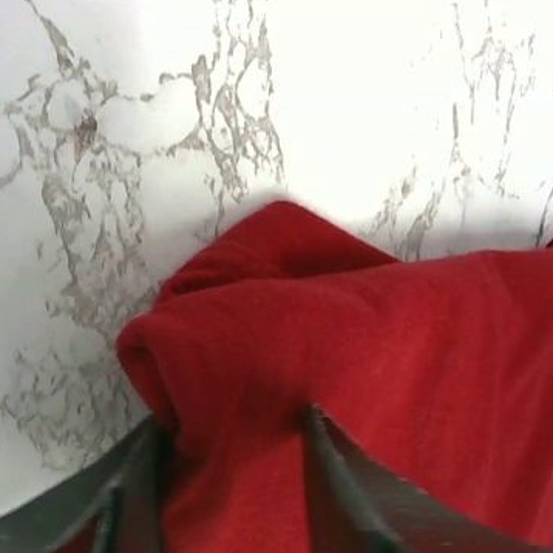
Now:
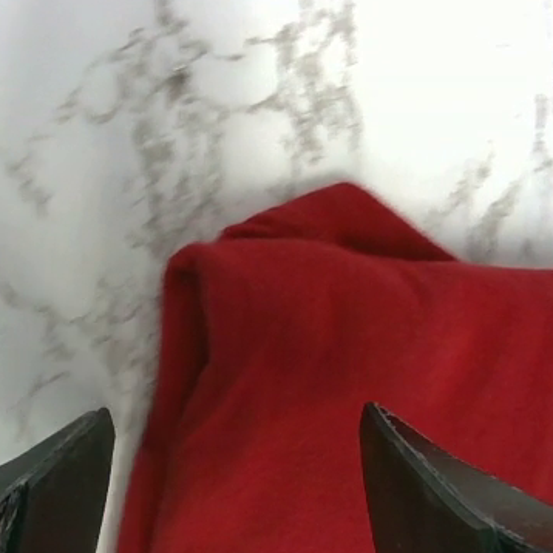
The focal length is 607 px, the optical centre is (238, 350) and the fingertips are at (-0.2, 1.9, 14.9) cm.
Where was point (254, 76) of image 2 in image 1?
[169, 115]
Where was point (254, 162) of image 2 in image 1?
[177, 207]
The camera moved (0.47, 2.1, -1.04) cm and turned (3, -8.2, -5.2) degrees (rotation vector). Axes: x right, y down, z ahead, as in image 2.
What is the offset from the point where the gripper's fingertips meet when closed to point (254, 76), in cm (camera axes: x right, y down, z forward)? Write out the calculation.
In image 1: (169, 115)
Lens distortion: small
With the camera's turn undone = (169, 115) rotated by (-3, 8.2, 5.2) degrees = (276, 150)
Disparity in y = 150 - 76 = 74 px
Pixels from centre = 150 - 350 = -200 px
Depth = (focal length * move down - pixels from centre * move ahead) / disparity = (607 * 2.1 - (-200) * (-1.04)) / 74 = (1274.7 - 208) / 74 = 1066.7 / 74 = 14.4 cm
Right of the camera = (x - centre x) * depth / focal length = (254 - 238) * 14.4 / 607 = 0.4 cm
Down from the camera = (y - centre y) * depth / focal length = (76 - 350) * 14.4 / 607 = -6.5 cm
Offset = (right, down, depth) - fingertips = (0.4, -6.5, 14.4) - (-0.2, 1.9, 14.9) = (0.6, -8.4, -0.5) cm
Is that point where the fingertips would close? no
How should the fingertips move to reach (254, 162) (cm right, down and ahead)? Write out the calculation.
In image 1: (177, 207)
Lens distortion: small
With the camera's turn undone = (177, 207) rotated by (-3, 8.2, 5.2) degrees = (276, 240)
Disparity in y = 240 - 162 = 78 px
Pixels from centre = 240 - 350 = -110 px
Depth = (focal length * move down - pixels from centre * move ahead) / disparity = (607 * 2.1 - (-110) * (-1.04)) / 78 = (1274.7 - 114.4) / 78 = 1160.3 / 78 = 14.9 cm
Right of the camera = (x - centre x) * depth / focal length = (254 - 238) * 14.9 / 607 = 0.4 cm
Down from the camera = (y - centre y) * depth / focal length = (162 - 350) * 14.9 / 607 = -4.6 cm
Offset = (right, down, depth) - fingertips = (0.4, -4.6, 14.9) - (-0.2, 1.9, 14.9) = (0.6, -6.5, 0.0) cm
Is that point where the fingertips would close? no
